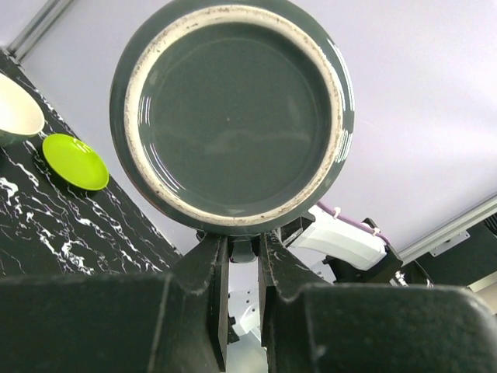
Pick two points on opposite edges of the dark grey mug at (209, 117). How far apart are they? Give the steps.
Real size ~ 8.0 cm
Endpoints: (110, 117), (352, 117)
Size in pixels = 352 - 110 = 242 px
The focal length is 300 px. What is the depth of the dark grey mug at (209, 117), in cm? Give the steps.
Distance from the camera = focal length * real size / size in pixels = 300 * 8.0 / 242 = 9.9 cm
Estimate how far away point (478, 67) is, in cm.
66.2
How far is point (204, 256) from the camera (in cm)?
9.6
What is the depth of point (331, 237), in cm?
41.1
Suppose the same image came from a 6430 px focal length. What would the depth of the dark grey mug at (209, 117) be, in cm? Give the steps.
Distance from the camera = focal length * real size / size in pixels = 6430 * 8.0 / 242 = 212.6 cm
